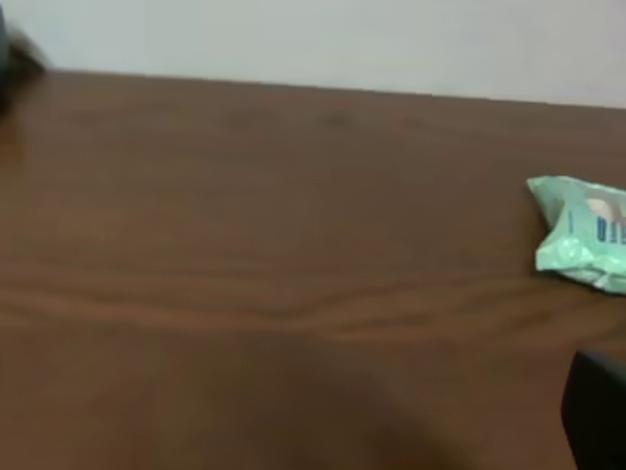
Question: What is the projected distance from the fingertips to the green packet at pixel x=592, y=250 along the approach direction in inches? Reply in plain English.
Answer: About 9.4 inches along the axis.

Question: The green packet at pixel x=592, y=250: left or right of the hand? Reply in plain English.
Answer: I'd say right.

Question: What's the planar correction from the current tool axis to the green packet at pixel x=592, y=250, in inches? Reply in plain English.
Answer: You'd move 8.1 inches to the right and 4.0 inches down.

